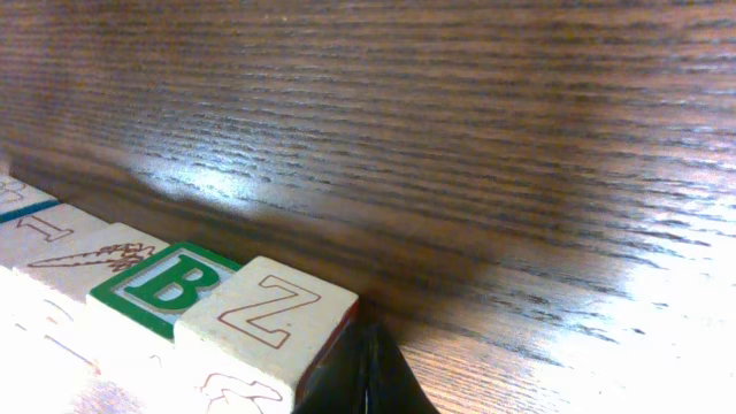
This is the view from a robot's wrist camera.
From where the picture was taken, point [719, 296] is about 62 millimeters away.
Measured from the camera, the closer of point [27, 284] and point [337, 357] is point [337, 357].
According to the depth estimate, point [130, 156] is 112 millimeters from the camera.
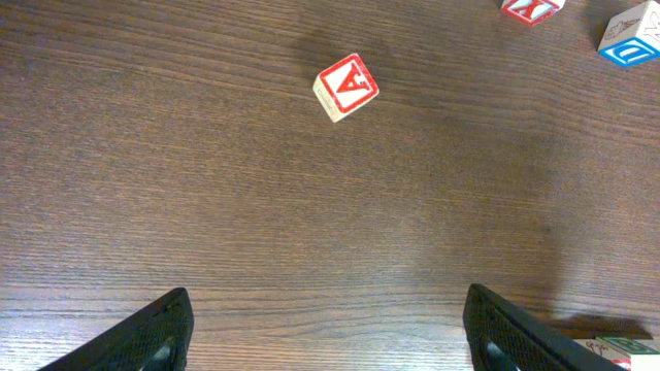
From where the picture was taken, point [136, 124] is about 219 millimeters away.
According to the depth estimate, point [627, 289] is 283 millimeters from the camera.
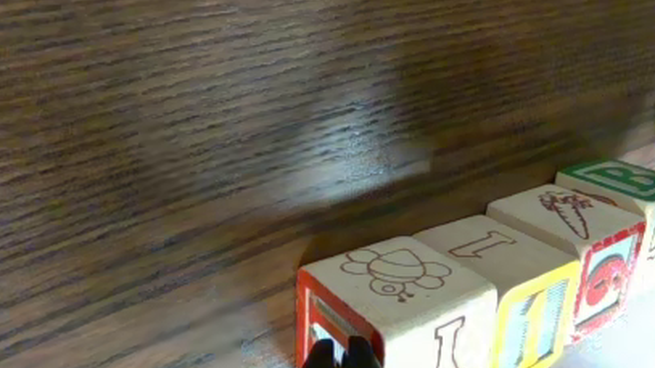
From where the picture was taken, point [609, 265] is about 131 millimeters away.
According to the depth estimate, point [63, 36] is 77 millimeters from the camera.
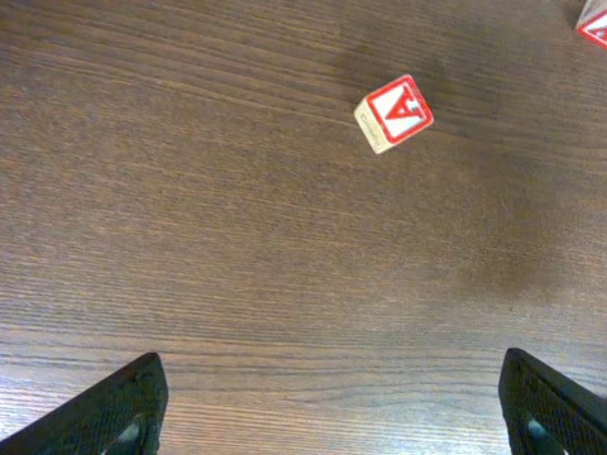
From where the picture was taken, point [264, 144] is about 244 millimeters away.
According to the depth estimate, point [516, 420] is 83 millimeters from the camera.
